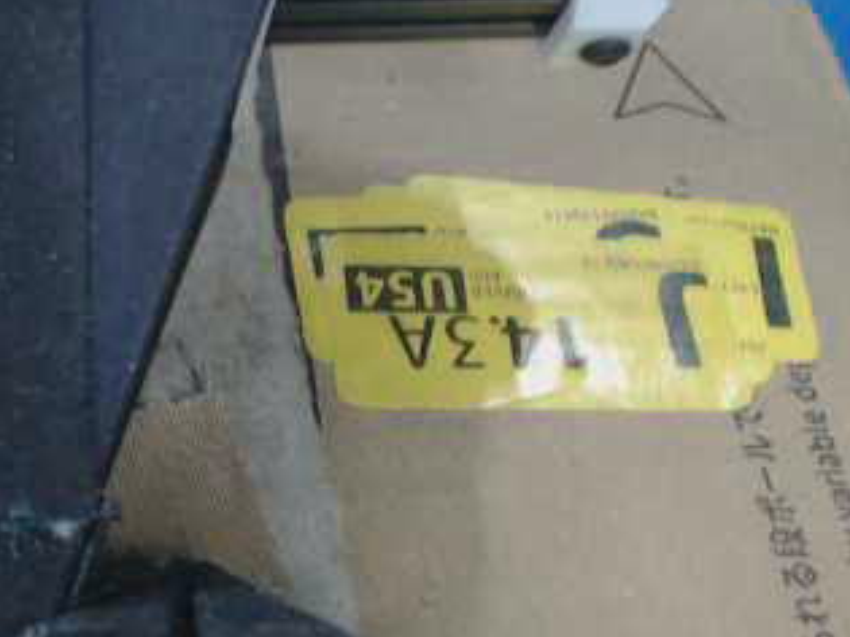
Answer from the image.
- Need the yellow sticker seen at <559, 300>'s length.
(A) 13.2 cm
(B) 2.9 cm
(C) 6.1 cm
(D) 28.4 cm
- C
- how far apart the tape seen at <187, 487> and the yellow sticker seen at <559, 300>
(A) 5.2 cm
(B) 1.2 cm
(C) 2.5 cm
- A
